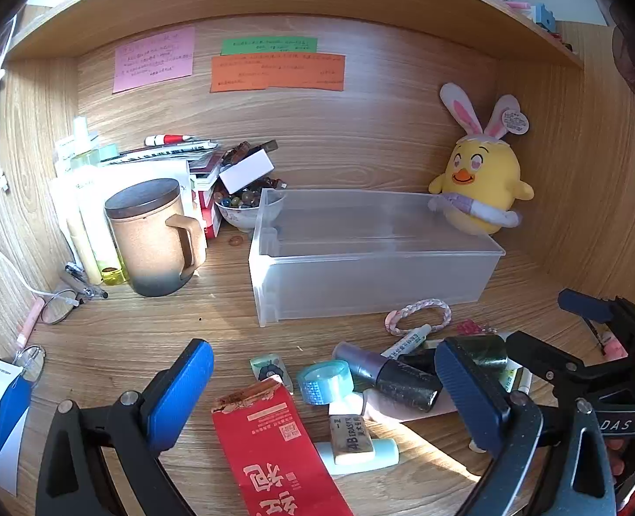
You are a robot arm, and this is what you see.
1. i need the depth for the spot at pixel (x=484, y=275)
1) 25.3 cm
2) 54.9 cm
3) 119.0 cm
1
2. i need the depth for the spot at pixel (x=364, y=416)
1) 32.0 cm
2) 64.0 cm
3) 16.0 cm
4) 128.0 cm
3
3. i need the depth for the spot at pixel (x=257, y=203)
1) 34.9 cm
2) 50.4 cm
1
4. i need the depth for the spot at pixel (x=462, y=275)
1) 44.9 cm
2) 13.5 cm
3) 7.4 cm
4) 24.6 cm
4
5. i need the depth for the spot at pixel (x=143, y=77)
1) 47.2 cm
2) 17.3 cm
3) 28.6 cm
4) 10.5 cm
3
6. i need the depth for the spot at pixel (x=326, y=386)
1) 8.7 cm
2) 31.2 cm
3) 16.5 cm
3
